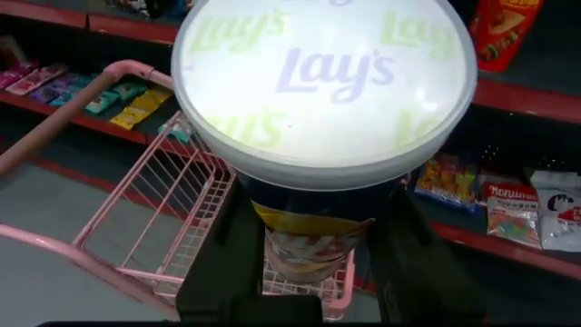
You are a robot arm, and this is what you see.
The camera sees the spot at (118, 245) at a depth of 1.33 metres.
Of the spot at (116, 226) and the spot at (125, 113), the camera is farther from the spot at (116, 226).
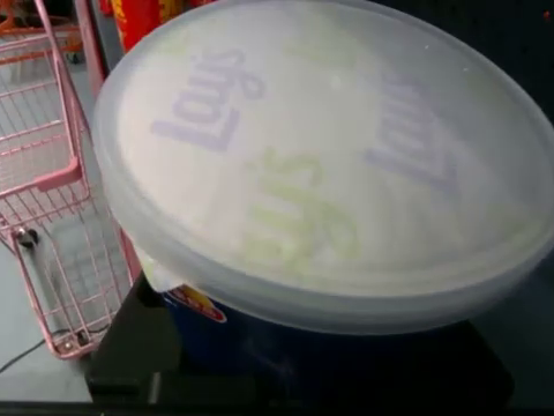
The camera sees the spot at (75, 305) at a depth of 1.18 metres.
Of the spot at (506, 31) and the spot at (53, 184), the camera is farther from the spot at (53, 184).
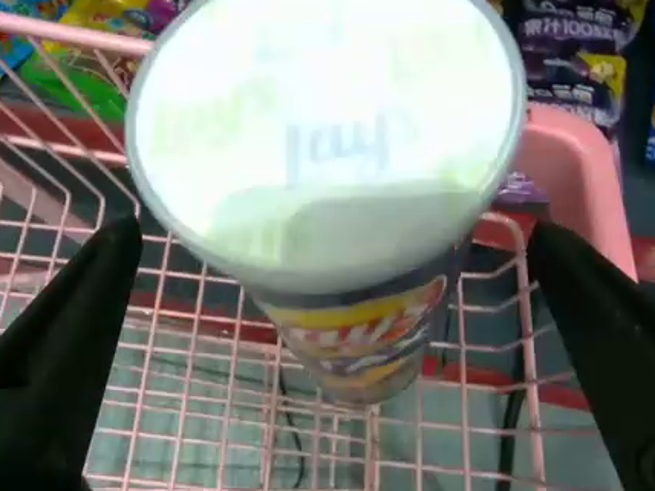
The camera sees the spot at (46, 338) at a depth of 0.09 metres.
Of the spot at (363, 360) and the spot at (436, 74), the camera is farther from the spot at (363, 360).
